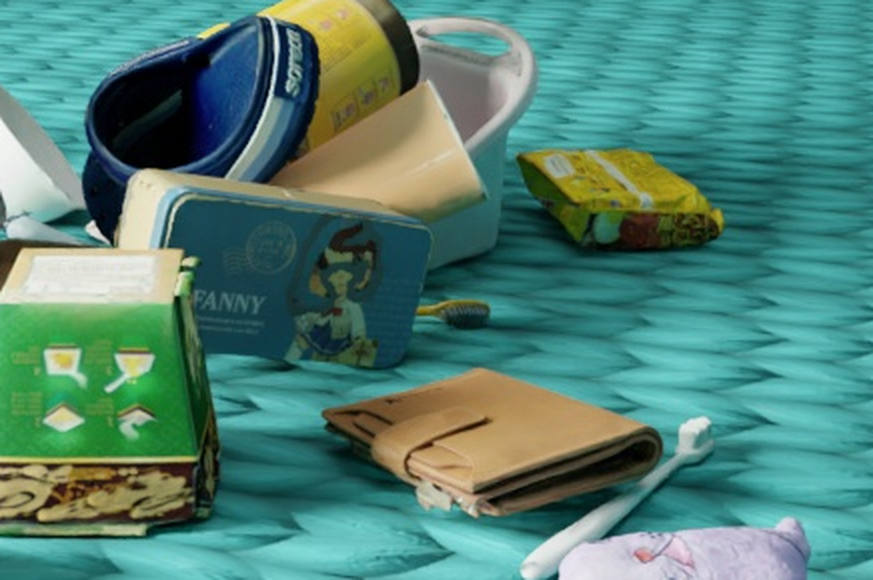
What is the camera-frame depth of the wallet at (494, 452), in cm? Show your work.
Opposite edges: (325, 411), (663, 449)
True size parallel to the image plane ≈ 15.8 cm
Size in the image = √((663 − 325)² + (449 − 411)²) = 340 px
Focal length ≈ 1840 px
Distance = focal length × true size / size in the image = 1840 × 15.8 / 340 = 85.5 cm
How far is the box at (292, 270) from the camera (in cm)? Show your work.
Opposite edges: (115, 240), (424, 286)
True size parallel to the image plane ≈ 16.4 cm
Size in the image = √((424 − 115)² + (286 − 240)²) = 312 px
Distance = focal length × true size / size in the image = 1840 × 16.4 / 312 = 96.7 cm
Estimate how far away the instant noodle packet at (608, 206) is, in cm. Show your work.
Opposite edges: (517, 157), (721, 232)
True size parallel to the image plane ≈ 14.7 cm
Size in the image = √((721 − 517)² + (232 − 157)²) = 217 px
Distance = focal length × true size / size in the image = 1840 × 14.7 / 217 = 124.6 cm
